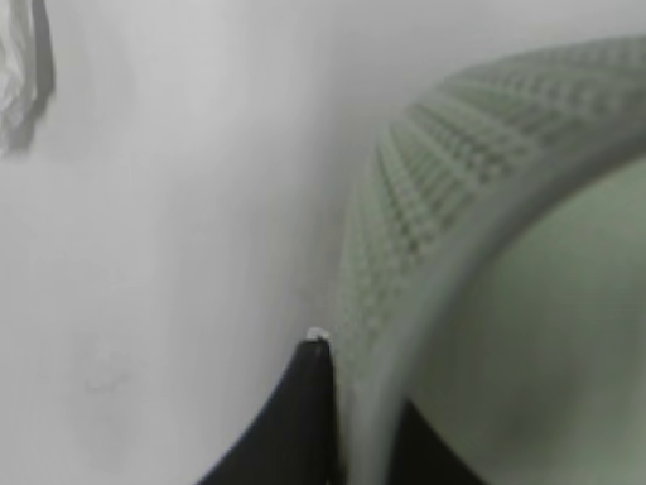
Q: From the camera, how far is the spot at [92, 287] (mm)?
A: Approx. 233 mm.
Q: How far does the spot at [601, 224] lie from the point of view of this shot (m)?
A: Approx. 0.162 m.
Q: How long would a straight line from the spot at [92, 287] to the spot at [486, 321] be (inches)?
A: Approx. 5.8 in.
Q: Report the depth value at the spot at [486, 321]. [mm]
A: Approx. 164 mm.
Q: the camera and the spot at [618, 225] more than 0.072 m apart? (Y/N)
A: Y.
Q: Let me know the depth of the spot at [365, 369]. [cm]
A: Approx. 10.4 cm.
